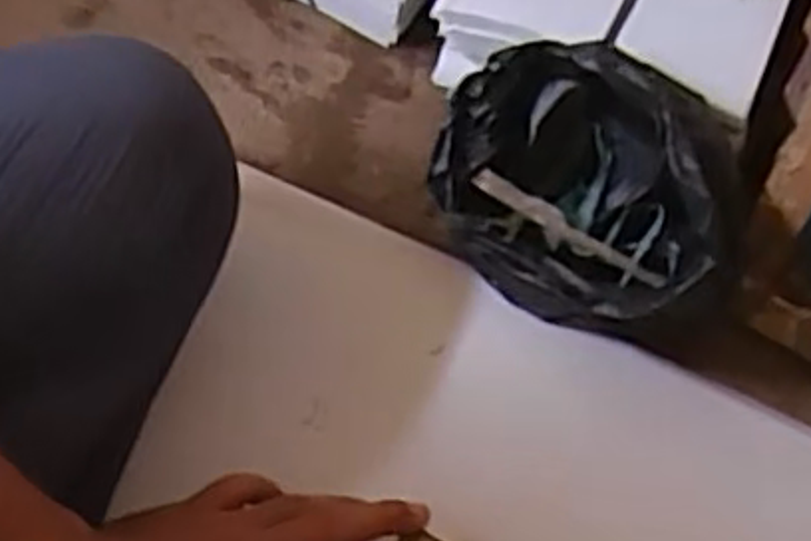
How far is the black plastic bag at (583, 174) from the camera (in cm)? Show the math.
Opposite edges: (428, 190), (739, 190)
True size ~ 18.0 cm
Apparent size = 739 - 428 = 311 px
Focal length ~ 1140 px
Depth = focal length * true size / apparent size = 1140 * 18.0 / 311 = 66.0 cm
